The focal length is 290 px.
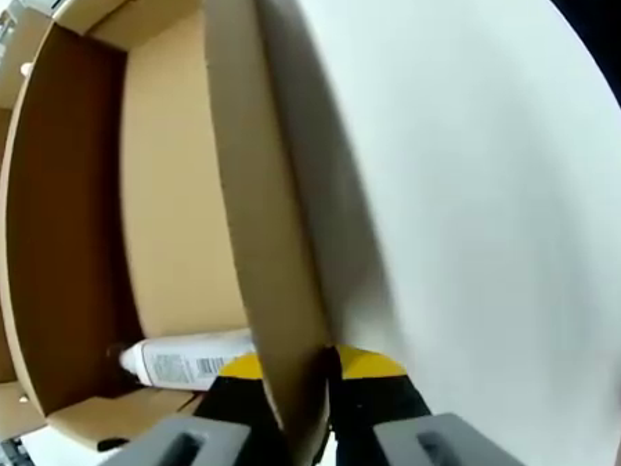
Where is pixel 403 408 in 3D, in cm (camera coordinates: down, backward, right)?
(4.8, -6.6, 2.5)

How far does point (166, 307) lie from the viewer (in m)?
0.165

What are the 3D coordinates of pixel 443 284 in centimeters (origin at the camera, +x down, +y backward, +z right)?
(2.6, -13.3, 6.6)

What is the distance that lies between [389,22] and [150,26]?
0.650ft

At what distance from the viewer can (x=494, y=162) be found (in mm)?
128

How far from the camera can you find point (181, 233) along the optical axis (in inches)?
6.47

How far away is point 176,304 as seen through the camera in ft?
0.535

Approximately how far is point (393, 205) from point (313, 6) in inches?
5.81

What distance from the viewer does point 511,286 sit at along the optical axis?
12.4 centimetres

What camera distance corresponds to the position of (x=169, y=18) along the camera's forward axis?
0.578 feet

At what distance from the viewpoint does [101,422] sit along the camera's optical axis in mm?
91

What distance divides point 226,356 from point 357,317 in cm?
6.7

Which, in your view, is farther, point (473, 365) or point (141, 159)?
point (141, 159)

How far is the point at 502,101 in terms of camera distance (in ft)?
0.416

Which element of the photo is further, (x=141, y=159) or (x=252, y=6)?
(x=141, y=159)

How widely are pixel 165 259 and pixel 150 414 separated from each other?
0.095m

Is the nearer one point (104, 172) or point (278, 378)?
point (278, 378)

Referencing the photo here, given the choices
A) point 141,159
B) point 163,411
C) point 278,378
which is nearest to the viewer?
point 278,378

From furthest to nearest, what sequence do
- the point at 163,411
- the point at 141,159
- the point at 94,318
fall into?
the point at 141,159 > the point at 94,318 > the point at 163,411

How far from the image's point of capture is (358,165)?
0.475 ft

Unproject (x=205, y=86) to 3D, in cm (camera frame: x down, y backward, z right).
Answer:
(-9.7, -16.7, -7.0)

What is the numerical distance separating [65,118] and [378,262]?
9.38 inches

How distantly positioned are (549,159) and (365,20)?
0.141 metres
